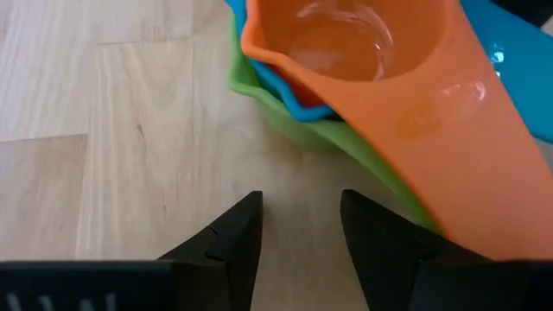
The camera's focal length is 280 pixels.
EE-frame delta to the light blue cup @ (289, 98) (millimetres; count right and down and forward as positive) ... -7, -45, -22
wrist-cam fingertip alignment to the orange cup @ (363, 52) (millimetres; count right and down as positive) ... 19, -57
remaining gripper advance to the orange cup @ (363, 52) (millimetres) ... 8
